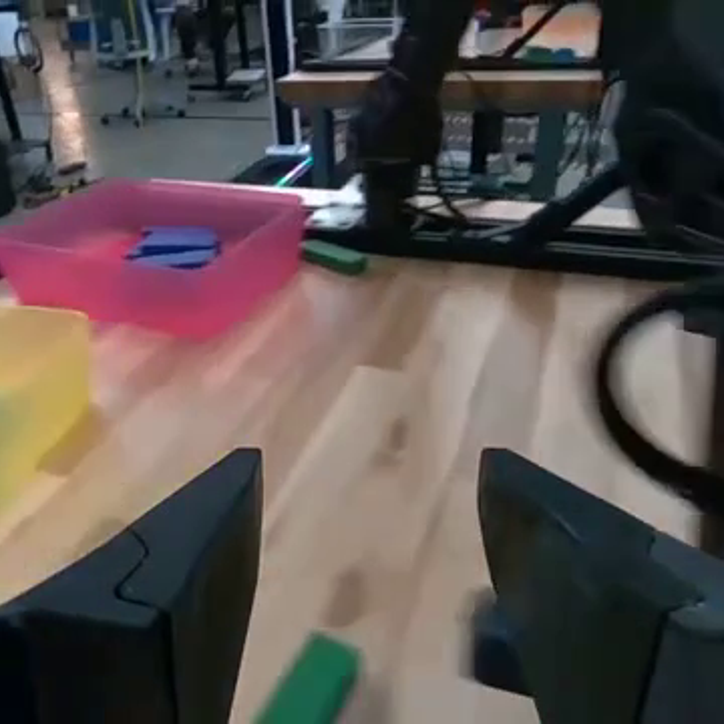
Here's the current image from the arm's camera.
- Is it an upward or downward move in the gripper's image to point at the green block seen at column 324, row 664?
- Down
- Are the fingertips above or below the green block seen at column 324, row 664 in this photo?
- Above
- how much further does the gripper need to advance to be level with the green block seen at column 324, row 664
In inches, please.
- 4.7 in
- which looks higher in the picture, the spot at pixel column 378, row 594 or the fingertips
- The fingertips
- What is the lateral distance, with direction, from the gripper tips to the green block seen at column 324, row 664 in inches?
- Left: 0.3 in
